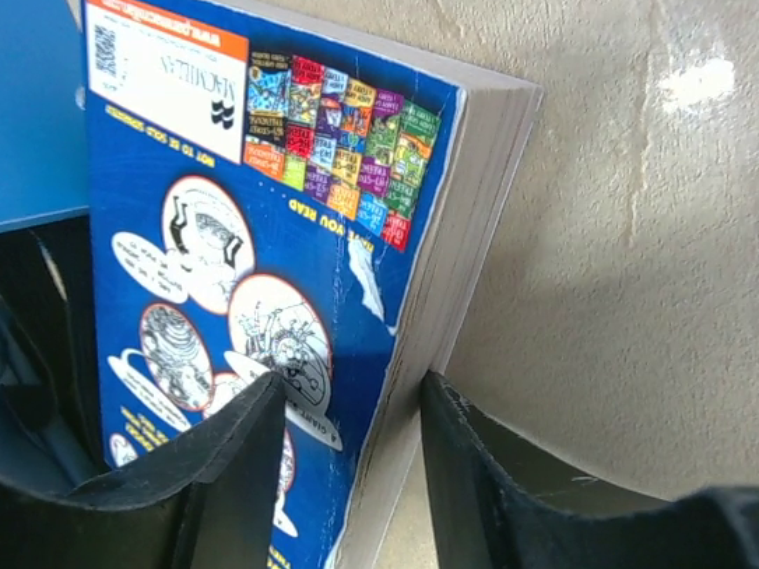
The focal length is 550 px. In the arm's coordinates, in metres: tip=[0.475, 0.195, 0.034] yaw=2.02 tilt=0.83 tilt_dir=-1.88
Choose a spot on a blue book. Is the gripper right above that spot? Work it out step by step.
Blue book: at (262, 253)
Spot straight below the gripper: (349, 383)
Gap right in the image ≈ -0.014 m
Gap up in the image ≈ 0.037 m
Image right, in the arm's axes = (cos(yaw), sin(yaw)) = (cos(2.02), sin(2.02)) = (-0.434, 0.901)
Image up, in the arm's axes = (-sin(yaw), cos(yaw)) = (-0.901, -0.434)
Move = gap right · image right + gap up · image up = -0.014 · (-0.434, 0.901) + 0.037 · (-0.901, -0.434) = (-0.027, -0.029) m
Goal = tip + move = (0.475, 0.195) + (-0.027, -0.029) = (0.448, 0.166) m
Length of the move = √((-0.027)² + (-0.029)²) = 0.040 m
Lined up (within 0.02 m)? 0.040 ≥ 0.02, so no
